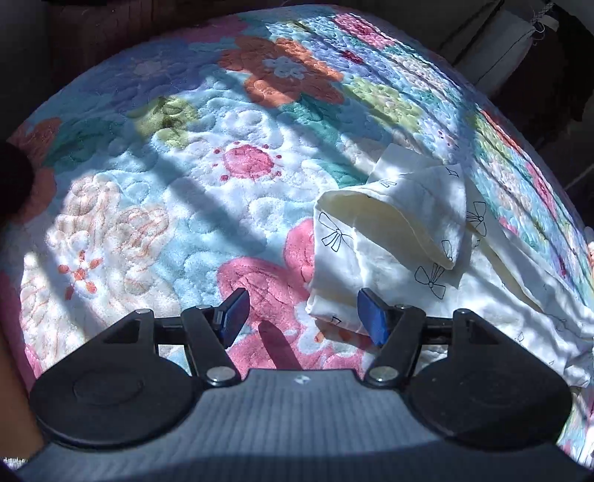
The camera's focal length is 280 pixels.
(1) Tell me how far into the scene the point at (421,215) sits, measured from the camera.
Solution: Approximately 20.3 cm.
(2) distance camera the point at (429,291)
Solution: Approximately 21.8 cm.
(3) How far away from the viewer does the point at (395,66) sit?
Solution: Approximately 44.9 cm.
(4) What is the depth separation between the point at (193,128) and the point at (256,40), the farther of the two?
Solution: Approximately 9.9 cm.
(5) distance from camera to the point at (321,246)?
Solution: Approximately 19.0 cm.
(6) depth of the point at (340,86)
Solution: Approximately 33.1 cm.
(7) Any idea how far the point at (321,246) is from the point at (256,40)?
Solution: Approximately 32.2 cm.
